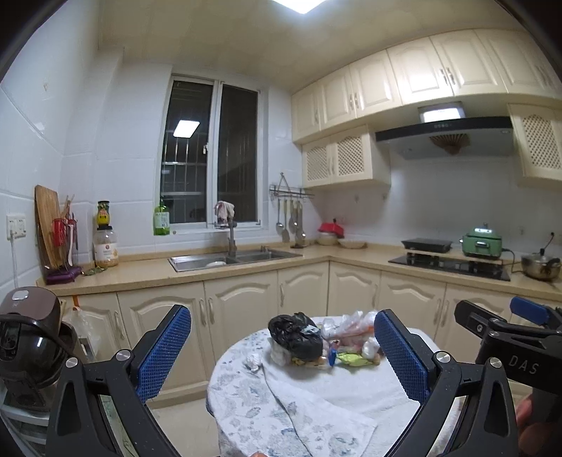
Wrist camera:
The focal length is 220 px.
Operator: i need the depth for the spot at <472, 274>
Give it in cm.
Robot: 84.0
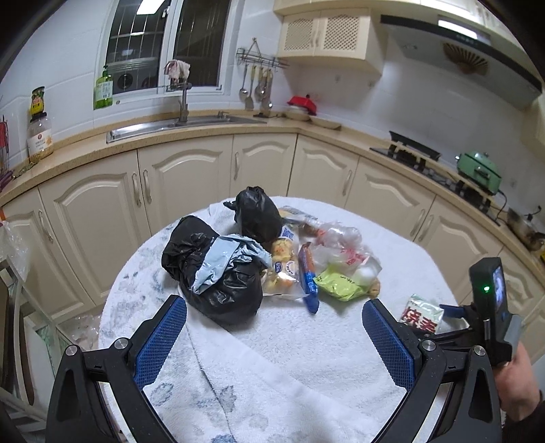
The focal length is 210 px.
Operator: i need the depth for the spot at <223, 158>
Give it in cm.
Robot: 101.8
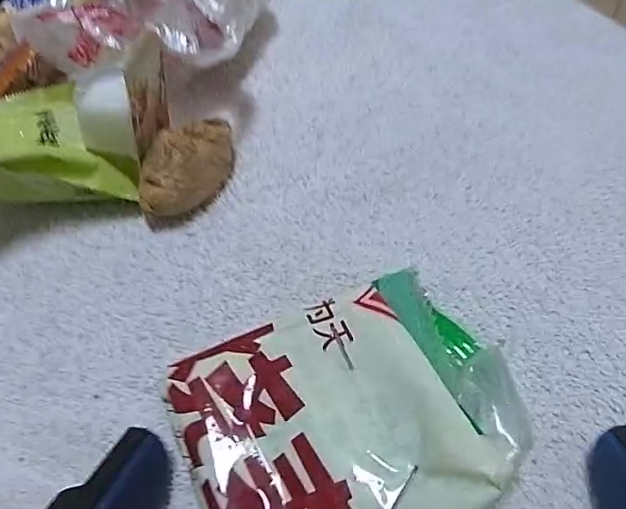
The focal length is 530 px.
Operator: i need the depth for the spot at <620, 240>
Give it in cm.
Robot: 13.6
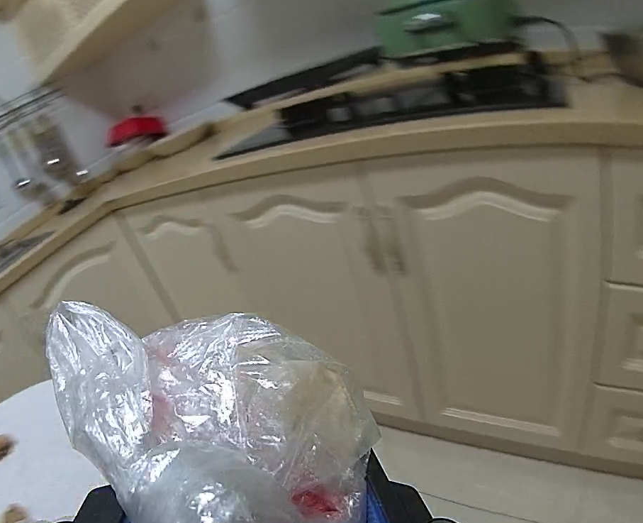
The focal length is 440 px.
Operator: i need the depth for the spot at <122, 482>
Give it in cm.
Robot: 7.7
